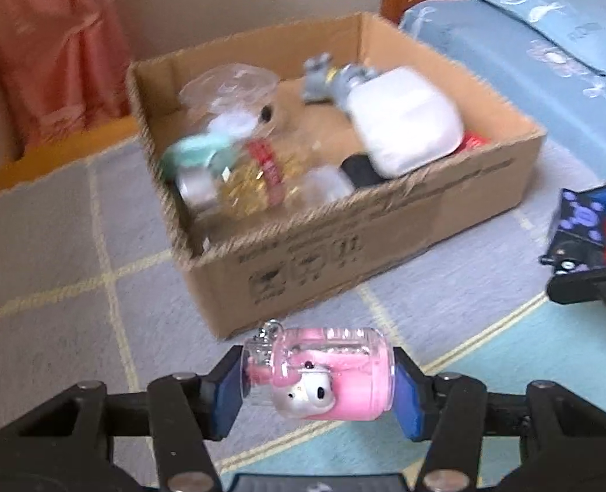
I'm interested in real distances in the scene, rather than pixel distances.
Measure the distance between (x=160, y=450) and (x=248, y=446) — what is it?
15.7 cm

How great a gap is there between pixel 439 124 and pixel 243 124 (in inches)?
5.98

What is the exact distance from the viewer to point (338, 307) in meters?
0.264

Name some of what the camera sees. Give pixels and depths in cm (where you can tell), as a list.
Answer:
- red band (271,169)
- pink keychain capsule (324,381): 12.5 cm
- cardboard box (359,258): 25.3 cm
- blanket (50,270): 28.1 cm
- grey figurine (330,81): 35.3 cm

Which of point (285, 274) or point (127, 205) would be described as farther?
point (127, 205)

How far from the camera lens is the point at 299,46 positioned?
0.399 meters

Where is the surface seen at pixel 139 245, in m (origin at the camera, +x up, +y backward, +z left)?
(0.001, -0.297, 0.117)

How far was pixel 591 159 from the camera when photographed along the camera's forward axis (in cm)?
59.3

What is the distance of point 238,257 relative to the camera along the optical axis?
20.0 cm

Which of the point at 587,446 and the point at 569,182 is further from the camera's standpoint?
the point at 569,182

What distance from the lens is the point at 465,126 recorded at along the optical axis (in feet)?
1.090

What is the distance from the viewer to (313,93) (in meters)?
0.370

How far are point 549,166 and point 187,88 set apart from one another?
32.9cm

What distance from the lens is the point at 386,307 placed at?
264 millimetres

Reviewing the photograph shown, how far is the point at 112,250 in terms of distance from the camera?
29.4 centimetres

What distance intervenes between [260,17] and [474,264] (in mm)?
977

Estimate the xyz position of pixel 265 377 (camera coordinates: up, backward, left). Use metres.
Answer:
(-0.041, -0.131, 0.012)

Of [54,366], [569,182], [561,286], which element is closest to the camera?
[561,286]
